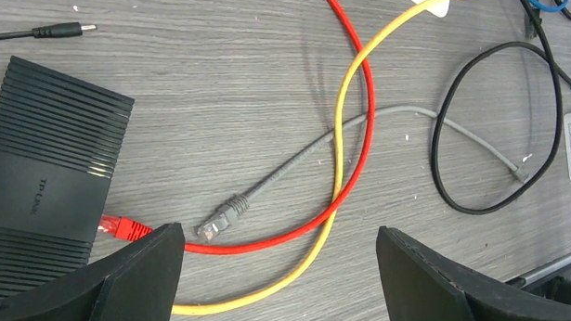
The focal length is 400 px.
Would moving right or moving left take the gripper toward the gray plug at (217,222)?
A. left B. right
A
hey, in this photo is the gray plug at (217,222) on the left or right side of the black switch?
A. right B. left
A
Horizontally in the photo, is the path from the black switch to the red plug at (122,228) to the right or to the left?
A. left B. right
B
